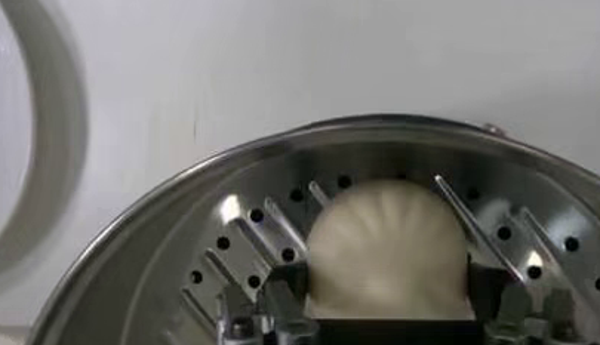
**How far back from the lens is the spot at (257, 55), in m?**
0.393 metres.

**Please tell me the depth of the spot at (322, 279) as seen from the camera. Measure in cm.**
23.6 centimetres.

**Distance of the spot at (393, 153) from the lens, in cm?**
22.8 centimetres.

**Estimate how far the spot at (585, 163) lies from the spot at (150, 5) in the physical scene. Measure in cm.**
36.4 centimetres.

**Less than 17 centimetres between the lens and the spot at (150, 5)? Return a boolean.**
False

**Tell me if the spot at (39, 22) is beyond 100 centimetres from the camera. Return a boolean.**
False

